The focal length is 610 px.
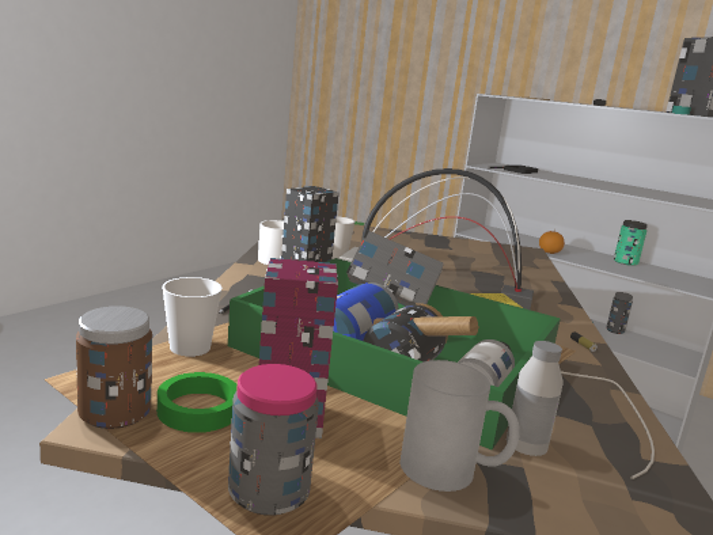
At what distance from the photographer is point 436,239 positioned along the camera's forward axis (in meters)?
1.664

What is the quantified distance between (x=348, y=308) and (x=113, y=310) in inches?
12.51

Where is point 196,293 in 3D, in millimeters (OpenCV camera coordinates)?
(-237, 39, 896)

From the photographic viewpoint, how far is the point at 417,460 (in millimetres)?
646

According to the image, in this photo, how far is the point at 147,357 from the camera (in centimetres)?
67.3

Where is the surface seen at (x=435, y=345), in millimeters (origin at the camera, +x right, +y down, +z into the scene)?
(108, 108, 862)

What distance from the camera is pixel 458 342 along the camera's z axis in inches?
39.70

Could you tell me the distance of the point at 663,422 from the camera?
2.216 m

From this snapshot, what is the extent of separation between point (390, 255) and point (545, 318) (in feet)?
0.834

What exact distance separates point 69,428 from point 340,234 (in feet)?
2.531

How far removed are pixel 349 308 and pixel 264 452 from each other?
0.340m

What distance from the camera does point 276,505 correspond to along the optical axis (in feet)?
1.859

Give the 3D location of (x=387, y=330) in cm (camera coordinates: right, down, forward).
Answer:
(4.1, 8.4, 82.7)

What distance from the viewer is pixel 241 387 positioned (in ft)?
1.817

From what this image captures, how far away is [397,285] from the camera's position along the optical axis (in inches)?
38.68

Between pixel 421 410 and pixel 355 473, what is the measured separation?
101mm

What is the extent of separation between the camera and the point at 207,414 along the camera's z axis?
682mm

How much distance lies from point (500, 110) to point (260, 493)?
82.90 inches
